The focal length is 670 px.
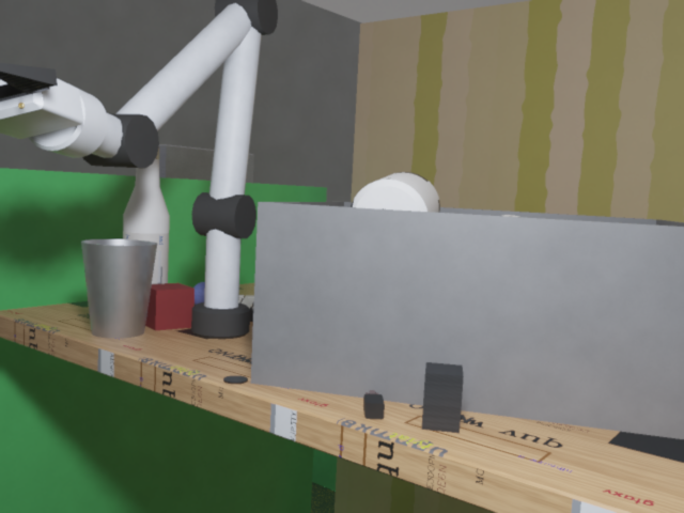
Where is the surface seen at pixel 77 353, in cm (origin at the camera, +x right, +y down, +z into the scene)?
(-30.2, 11.0, 75.9)

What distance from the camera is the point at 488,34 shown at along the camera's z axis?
1303 millimetres

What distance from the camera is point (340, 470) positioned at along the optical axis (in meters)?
1.58

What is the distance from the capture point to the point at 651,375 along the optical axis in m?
0.54

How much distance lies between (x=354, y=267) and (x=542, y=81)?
819 millimetres

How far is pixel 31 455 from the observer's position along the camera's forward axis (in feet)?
3.48

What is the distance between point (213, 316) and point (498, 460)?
0.42 meters

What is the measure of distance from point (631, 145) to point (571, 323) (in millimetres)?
725

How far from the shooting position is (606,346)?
0.54 meters

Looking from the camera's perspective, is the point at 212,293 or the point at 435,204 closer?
the point at 435,204

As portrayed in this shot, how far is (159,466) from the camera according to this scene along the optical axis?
1.27 m

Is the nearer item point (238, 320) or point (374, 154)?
point (238, 320)

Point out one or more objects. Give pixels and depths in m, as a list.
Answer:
- plug (373,405): 0.541 m
- block (170,307): 0.832 m
- cup (118,285): 0.761 m

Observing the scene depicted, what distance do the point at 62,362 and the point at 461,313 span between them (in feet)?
2.53

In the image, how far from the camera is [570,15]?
3.960 feet

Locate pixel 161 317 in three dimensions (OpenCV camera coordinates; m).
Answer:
(-0.224, 0.076, 0.827)

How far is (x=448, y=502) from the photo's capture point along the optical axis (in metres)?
1.41

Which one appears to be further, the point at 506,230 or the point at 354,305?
the point at 354,305
